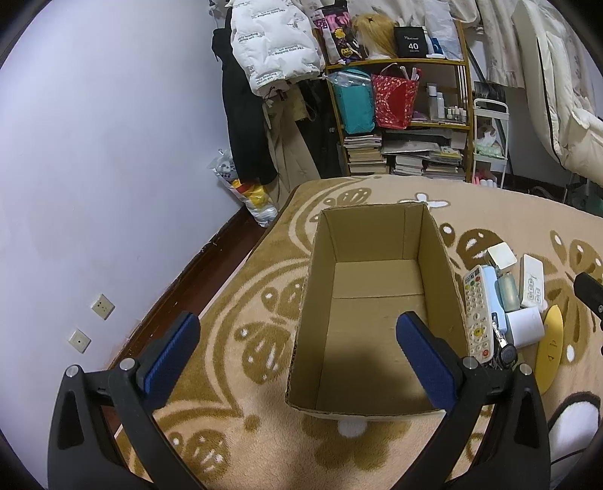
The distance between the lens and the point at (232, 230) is 133.0 cm.
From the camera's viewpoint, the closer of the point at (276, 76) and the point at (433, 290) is the point at (433, 290).
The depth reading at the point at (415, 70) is 67.5 cm.
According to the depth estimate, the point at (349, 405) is 21.3 cm from the camera.
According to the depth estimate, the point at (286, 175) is 118.6 cm from the camera.
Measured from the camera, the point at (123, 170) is 73.7 cm away.
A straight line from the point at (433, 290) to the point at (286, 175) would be 105.9 cm long.
